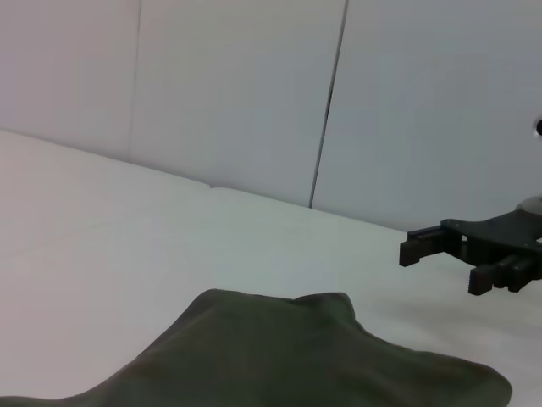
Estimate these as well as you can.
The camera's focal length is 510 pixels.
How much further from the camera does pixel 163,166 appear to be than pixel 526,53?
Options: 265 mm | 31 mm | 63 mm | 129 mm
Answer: 265 mm
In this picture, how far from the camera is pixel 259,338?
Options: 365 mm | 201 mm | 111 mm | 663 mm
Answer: 365 mm
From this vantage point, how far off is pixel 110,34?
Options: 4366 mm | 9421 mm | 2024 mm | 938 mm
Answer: 938 mm
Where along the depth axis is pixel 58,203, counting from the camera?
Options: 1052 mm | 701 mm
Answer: 701 mm
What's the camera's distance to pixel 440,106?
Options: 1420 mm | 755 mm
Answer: 755 mm
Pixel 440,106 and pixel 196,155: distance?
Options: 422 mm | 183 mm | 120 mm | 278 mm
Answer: 422 mm
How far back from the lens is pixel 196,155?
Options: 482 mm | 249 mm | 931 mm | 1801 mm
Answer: 931 mm
